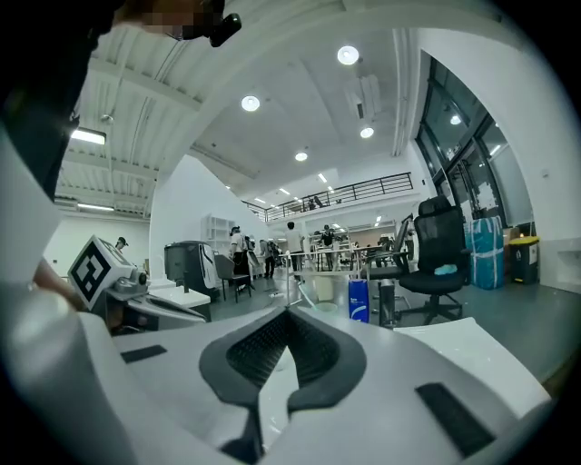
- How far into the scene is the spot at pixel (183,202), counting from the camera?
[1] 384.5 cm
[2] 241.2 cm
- 2
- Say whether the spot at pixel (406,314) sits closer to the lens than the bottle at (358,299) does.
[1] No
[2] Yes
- 1
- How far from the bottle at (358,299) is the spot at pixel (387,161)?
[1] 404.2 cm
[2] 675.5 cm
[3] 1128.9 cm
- 2
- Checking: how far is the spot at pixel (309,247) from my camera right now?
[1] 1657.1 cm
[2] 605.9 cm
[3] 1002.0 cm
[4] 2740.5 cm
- 2
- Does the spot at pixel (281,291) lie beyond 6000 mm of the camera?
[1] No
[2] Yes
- 1
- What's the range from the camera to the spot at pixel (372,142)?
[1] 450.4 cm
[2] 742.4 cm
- 1
